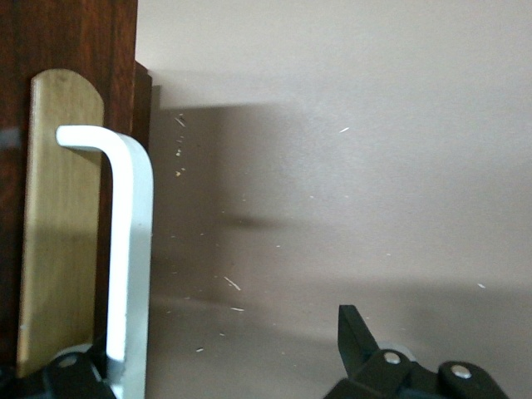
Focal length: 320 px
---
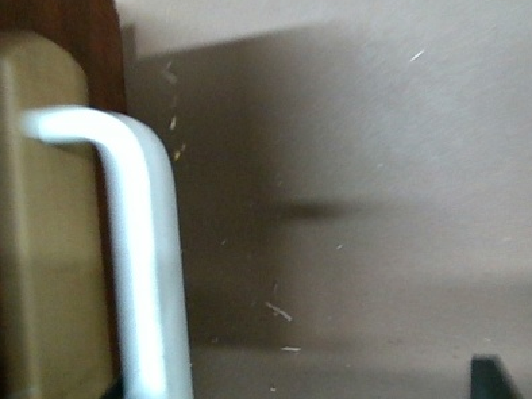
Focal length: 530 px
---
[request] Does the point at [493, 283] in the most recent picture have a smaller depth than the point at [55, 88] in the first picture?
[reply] No.
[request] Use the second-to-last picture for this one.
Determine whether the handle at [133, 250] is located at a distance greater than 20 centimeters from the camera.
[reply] No.
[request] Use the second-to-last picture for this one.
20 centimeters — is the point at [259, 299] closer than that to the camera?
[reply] No.
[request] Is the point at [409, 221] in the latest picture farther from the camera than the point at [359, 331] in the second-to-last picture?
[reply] Yes.
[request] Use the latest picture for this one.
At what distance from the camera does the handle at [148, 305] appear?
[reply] 13.0 centimeters.
